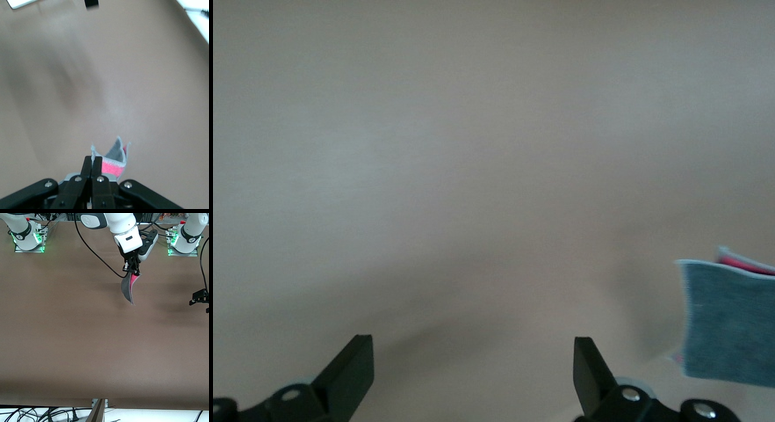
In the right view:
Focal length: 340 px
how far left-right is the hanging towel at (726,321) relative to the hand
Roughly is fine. My estimate is 24 centimetres right.
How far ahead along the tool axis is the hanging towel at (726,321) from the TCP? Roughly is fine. Around 17 centimetres to go.
